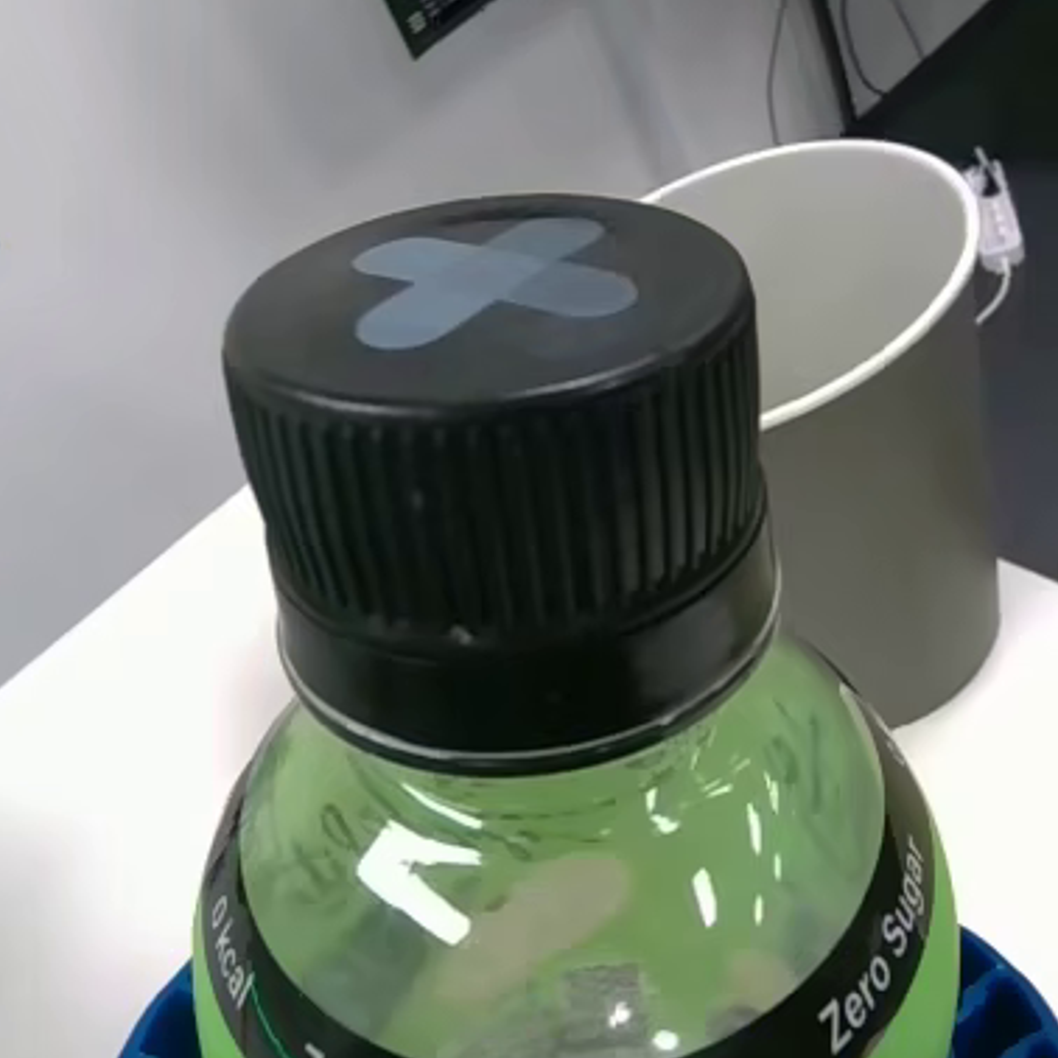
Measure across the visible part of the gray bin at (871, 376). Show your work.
Physical size ≈ 27.2 cm
Edge pixels: (797, 148), (967, 684)
Apparent size = sqrt((967 - 797)^2 + (684 - 148)^2) = 562 px
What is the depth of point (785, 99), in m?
2.383
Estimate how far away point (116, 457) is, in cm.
172.5
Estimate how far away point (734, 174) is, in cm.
53.2
